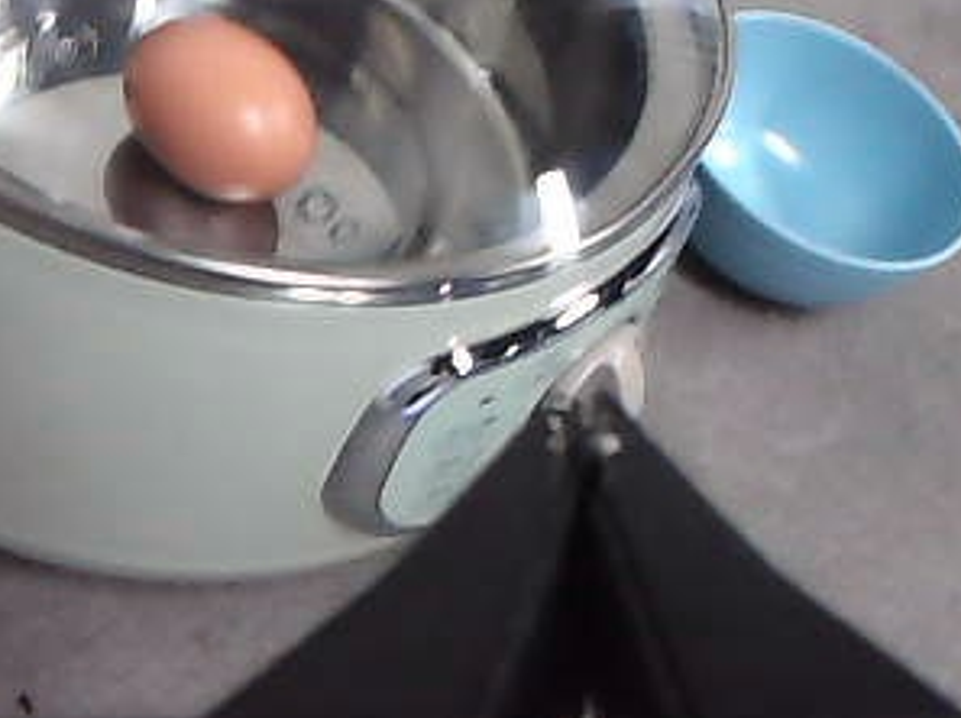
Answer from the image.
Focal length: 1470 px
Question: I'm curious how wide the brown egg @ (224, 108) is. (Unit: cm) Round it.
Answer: About 5 cm across.

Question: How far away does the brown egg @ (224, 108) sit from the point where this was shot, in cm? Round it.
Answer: It's 38 cm away.

